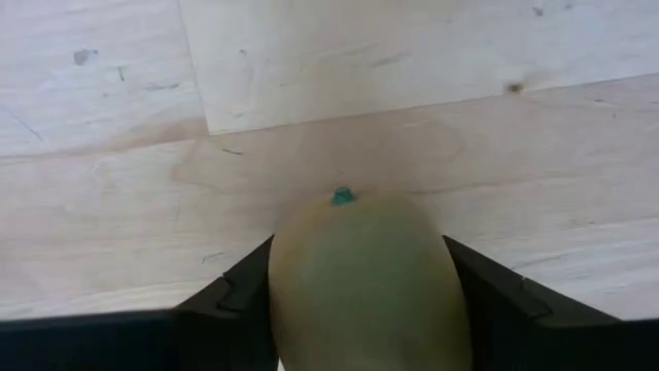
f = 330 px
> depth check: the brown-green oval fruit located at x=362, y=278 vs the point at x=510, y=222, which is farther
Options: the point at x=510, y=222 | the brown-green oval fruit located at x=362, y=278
the point at x=510, y=222
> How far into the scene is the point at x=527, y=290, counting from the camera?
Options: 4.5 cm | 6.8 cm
6.8 cm
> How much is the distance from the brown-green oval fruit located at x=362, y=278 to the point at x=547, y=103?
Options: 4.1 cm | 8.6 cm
8.6 cm
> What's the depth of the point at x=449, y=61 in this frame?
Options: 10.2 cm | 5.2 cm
10.2 cm
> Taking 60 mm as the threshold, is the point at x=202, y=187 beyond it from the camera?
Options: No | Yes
Yes
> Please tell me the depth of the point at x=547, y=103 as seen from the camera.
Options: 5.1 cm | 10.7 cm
10.7 cm
